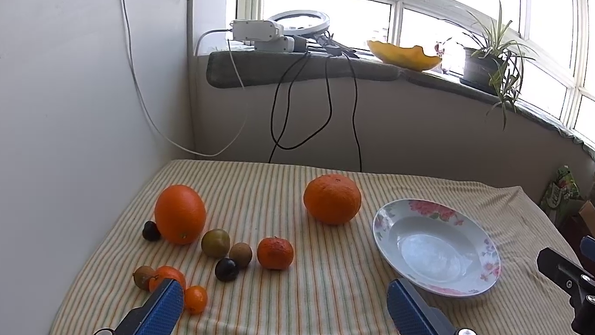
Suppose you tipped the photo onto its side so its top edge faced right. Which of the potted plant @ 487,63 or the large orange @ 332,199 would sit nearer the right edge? the potted plant
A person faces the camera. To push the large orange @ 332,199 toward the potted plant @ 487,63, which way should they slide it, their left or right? left
